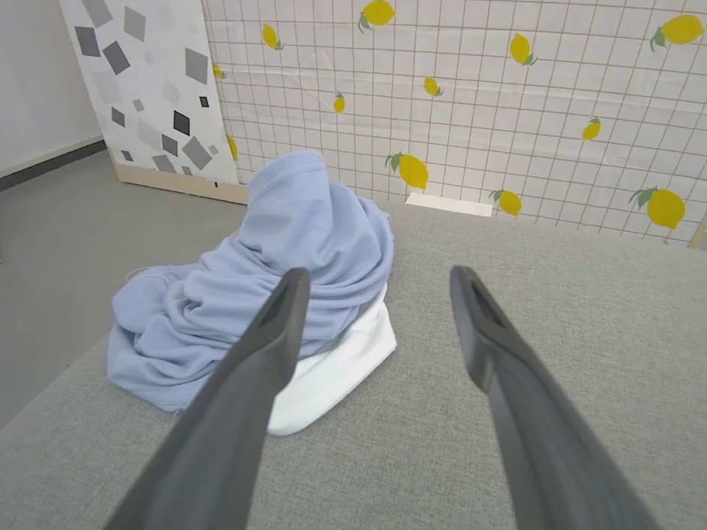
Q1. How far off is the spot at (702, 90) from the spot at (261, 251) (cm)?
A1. 90.6 cm

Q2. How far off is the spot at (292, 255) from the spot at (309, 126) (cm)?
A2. 83.3 cm

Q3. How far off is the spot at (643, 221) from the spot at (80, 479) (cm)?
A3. 107.9 cm

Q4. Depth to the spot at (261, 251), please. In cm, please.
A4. 28.9 cm

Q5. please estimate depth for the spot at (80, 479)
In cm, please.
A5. 22.0 cm

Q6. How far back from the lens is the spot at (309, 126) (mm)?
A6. 1007 mm

